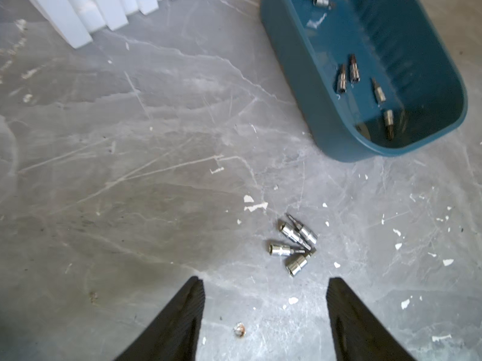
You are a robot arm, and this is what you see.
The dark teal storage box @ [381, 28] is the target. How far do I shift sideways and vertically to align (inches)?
right 6.0 inches and up 4.9 inches
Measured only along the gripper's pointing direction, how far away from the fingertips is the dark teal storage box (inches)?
9.8 inches
